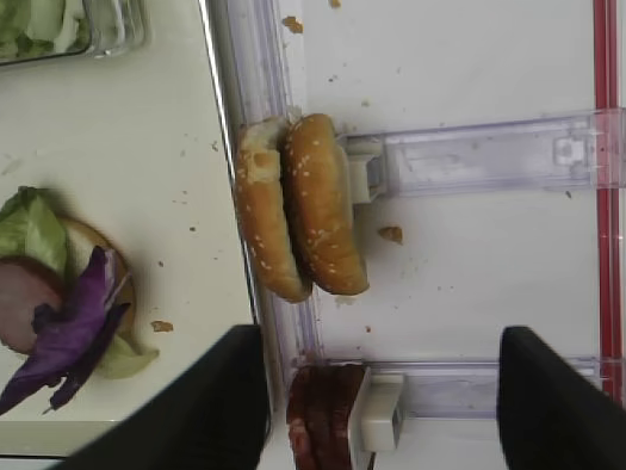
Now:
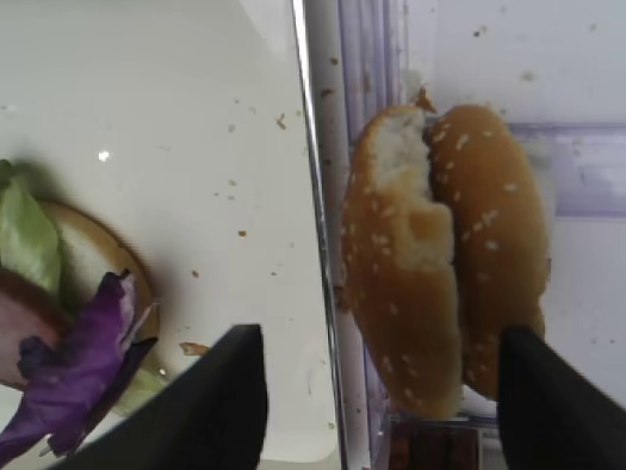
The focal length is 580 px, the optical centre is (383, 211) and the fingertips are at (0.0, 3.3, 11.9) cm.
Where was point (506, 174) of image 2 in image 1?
[315, 136]
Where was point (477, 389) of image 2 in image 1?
[320, 283]
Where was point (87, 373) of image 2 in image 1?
[80, 326]
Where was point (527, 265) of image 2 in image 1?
[327, 184]
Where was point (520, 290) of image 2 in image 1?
[324, 201]
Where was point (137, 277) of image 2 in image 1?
[119, 262]
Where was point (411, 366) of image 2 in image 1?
[260, 241]
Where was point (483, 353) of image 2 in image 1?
[312, 245]
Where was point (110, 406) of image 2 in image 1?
[95, 362]
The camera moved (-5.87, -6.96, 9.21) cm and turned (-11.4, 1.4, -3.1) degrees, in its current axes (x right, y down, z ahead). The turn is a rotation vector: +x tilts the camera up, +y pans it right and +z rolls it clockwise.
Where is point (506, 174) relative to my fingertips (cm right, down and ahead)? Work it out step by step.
Match in image 1: (315, 136)
Lens distortion: small
Corrected for the turn = (315, 136) rotated by (11.4, -1.4, 3.1) degrees = (305, 9)
Disparity in x = 305 − 506 = -201 px
Pixels from centre = 305 − 383 = -78 px
Depth = (focal length × move right − pixels from centre × move ahead) / disparity = (580 × (-5.87) − (-78) × 9.21) / (-201) = (-3404.6 − (-718.38)) / (-201) = -2686.22 / (-201) = 13.4 cm
Right of the camera = (x − centre x) × depth / focal length = (506 − 383) × 13.4 / 580 = 2.8 cm
Down from the camera = (y − centre y) × depth / focal length = (174 − 211) × 13.4 / 580 = -0.9 cm
Offset = (right, down, depth) − fingertips = (2.8, -0.9, 13.4) − (0.0, 3.3, 11.9) = (2.8, -4.2, 1.5) cm
If I closed now, would that point be between the fingertips? no
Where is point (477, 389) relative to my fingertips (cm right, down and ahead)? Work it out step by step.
Match in image 1: (320, 283)
Lens distortion: small
Corrected for the turn = (320, 283) rotated by (11.4, -1.4, 3.1) degrees = (305, 163)
Disparity in y = 163 − 389 = -226 px
Pixels from centre = 163 − 211 = -48 px
Depth = (focal length × move down − pixels from centre × move ahead) / disparity = (580 × (-6.96) − (-48) × 9.21) / (-226) = (-4036.8 − (-442.08)) / (-226) = -3594.72 / (-226) = 15.9 cm
Right of the camera = (x − centre x) × depth / focal length = (477 − 383) × 15.9 / 580 = 2.6 cm
Down from the camera = (y − centre y) × depth / focal length = (389 − 211) × 15.9 / 580 = 4.9 cm
Offset = (right, down, depth) − fingertips = (2.6, 4.9, 15.9) − (0.0, 3.3, 11.9) = (2.6, 1.6, 4.0) cm
If I closed now, would that point be between the fingertips? no
